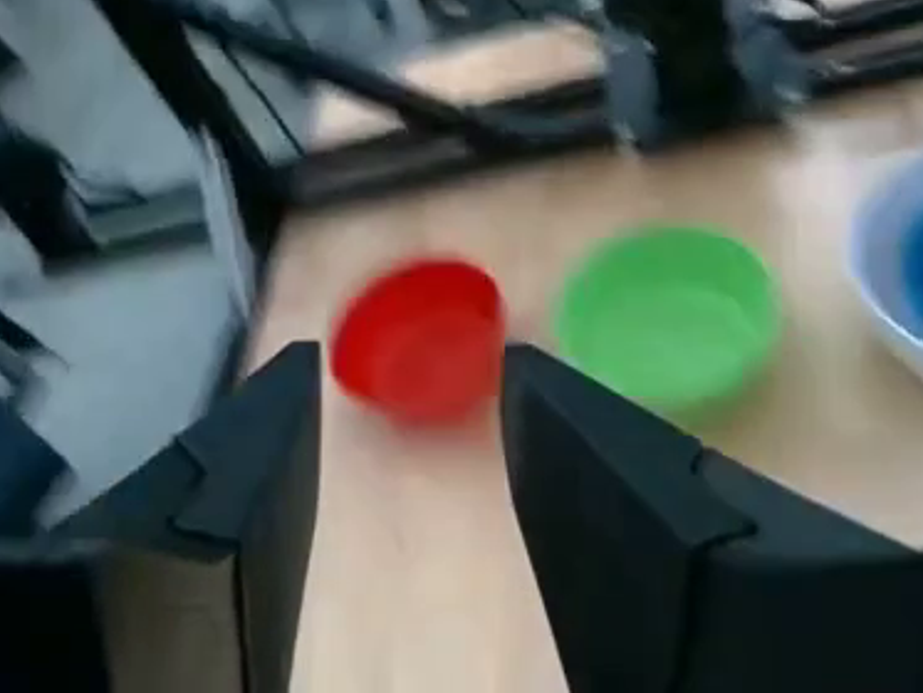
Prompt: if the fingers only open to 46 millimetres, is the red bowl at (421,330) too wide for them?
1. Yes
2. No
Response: 1. Yes

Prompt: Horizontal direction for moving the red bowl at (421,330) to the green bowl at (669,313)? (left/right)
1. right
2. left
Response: 1. right

